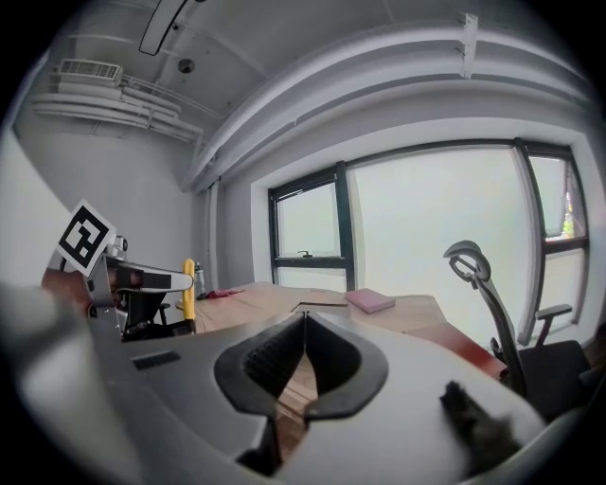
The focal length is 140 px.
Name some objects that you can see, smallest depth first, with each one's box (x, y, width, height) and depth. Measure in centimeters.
- yellow cylinder: [183, 259, 12, 61]; 18.5 cm
- pink box: [346, 289, 50, 25]; 61.5 cm

